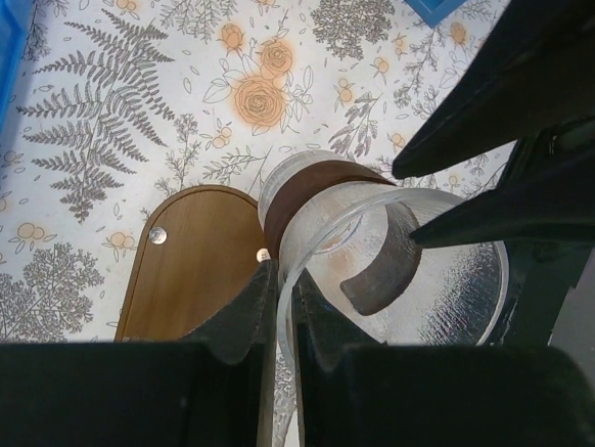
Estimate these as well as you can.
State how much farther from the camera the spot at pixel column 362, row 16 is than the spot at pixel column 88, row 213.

73 mm.

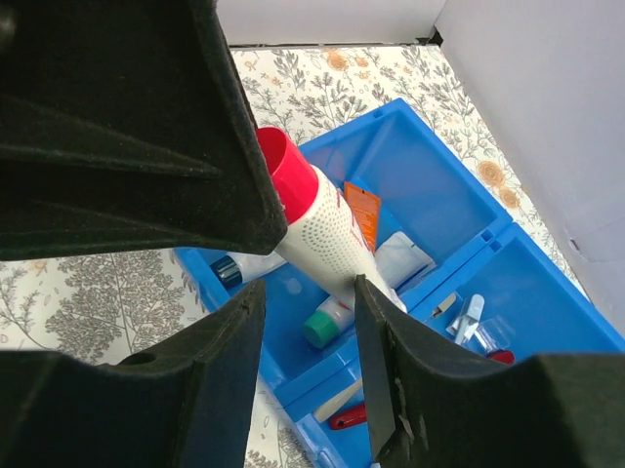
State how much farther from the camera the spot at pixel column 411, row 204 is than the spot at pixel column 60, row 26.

335 mm.

